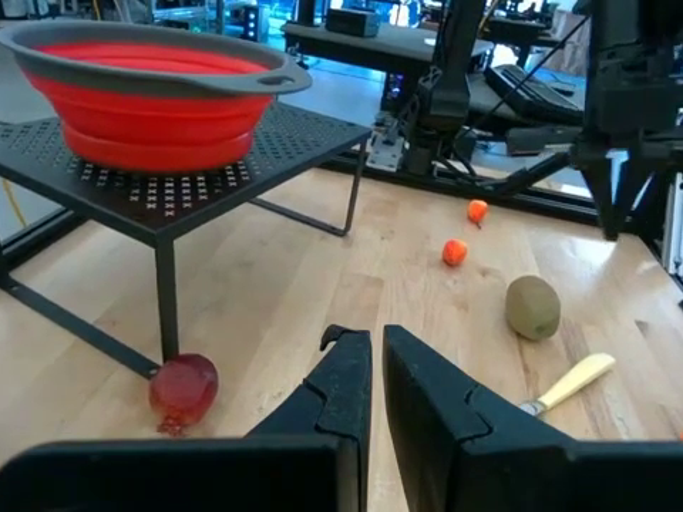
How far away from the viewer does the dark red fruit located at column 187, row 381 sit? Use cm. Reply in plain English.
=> Seen from the camera, the dark red fruit located at column 187, row 381 lies at a depth of 30.7 centimetres.
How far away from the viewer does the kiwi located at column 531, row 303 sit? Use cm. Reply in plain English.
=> Seen from the camera, the kiwi located at column 531, row 303 lies at a depth of 44.8 centimetres.
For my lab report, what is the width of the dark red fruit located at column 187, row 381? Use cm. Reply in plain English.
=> To fit around the dark red fruit located at column 187, row 381, the fingers should spread 4.1 centimetres.
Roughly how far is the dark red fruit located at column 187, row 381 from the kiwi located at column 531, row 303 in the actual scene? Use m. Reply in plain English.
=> The actual distance between the dark red fruit located at column 187, row 381 and the kiwi located at column 531, row 303 is close to 0.326 metres.
